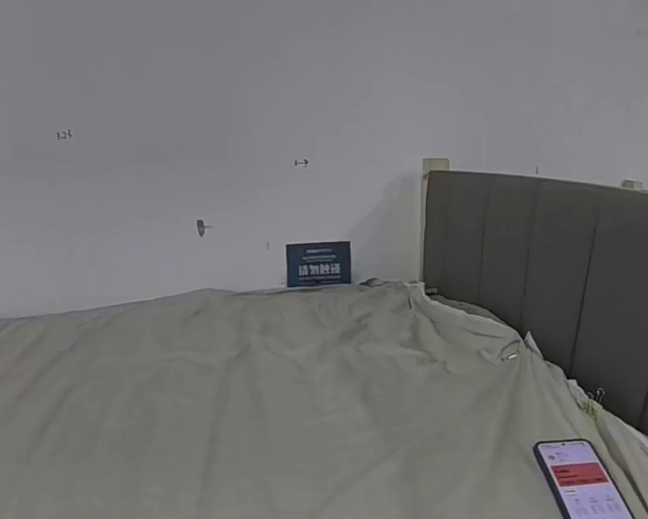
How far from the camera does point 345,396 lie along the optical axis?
0.631m

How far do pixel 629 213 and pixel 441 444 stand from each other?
1.245 feet

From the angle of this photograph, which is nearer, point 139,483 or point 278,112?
point 139,483

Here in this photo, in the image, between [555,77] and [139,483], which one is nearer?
[139,483]

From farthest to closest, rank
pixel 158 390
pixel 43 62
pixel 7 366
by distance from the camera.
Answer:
pixel 43 62 > pixel 7 366 > pixel 158 390

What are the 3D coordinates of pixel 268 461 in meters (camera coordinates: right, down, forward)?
(-0.057, 0.224, 0.488)

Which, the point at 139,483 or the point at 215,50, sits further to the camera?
the point at 215,50

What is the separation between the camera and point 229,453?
19.81 inches

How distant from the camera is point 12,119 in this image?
103.0cm

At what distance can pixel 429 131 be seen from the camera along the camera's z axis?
1.287 meters

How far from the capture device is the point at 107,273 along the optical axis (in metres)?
1.159

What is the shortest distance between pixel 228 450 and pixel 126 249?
811mm

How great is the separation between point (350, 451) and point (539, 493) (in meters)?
0.220

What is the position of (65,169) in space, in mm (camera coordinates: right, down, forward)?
(-650, -258, 1089)

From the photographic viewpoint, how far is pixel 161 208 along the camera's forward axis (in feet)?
3.824

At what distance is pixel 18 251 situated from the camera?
3.574ft

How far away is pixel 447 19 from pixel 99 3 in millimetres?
926

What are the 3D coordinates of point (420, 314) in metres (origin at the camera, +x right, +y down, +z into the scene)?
(0.194, 0.105, 0.932)

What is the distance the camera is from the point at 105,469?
45.3cm

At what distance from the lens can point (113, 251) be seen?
1153mm

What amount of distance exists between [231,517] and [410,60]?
1205mm

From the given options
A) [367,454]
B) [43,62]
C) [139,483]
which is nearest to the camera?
[139,483]

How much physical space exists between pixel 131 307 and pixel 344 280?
0.575 metres
